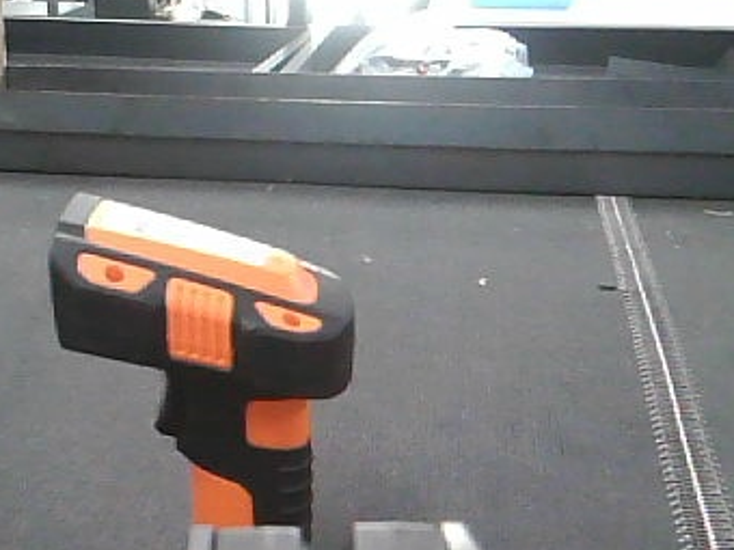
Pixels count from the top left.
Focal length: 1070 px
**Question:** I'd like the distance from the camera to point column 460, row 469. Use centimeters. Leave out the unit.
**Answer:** 54.8

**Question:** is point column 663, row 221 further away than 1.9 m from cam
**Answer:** No

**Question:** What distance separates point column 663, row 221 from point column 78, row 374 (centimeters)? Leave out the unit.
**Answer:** 50.3

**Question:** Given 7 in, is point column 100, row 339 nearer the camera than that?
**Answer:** No

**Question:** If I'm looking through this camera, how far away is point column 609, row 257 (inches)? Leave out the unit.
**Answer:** 32.5

